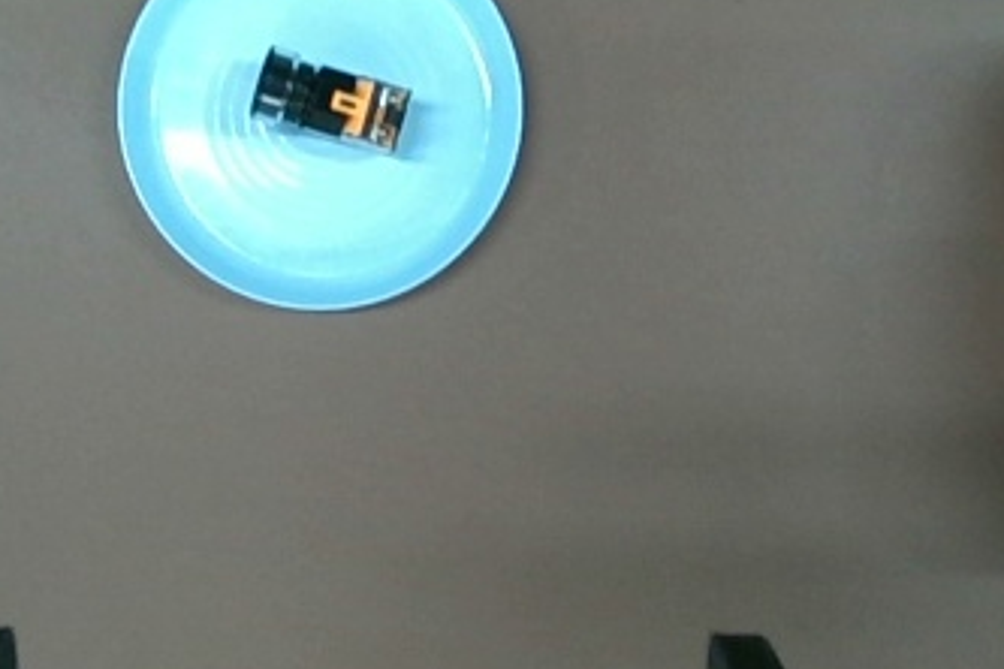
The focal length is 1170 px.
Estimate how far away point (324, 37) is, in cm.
54.9
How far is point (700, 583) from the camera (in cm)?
55.7
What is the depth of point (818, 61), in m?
0.560
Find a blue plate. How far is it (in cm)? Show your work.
Location: (321, 242)
Opposite edges: (119, 109), (526, 109)
Size in pixels = 526 − 119 = 407 px
Actual size ≈ 18.8 cm
Depth = focal length × actual size ÷ size in pixels = 1170 × 18.8 ÷ 407 = 54.0 cm
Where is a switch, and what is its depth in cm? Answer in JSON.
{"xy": [339, 103], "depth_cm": 51.8}
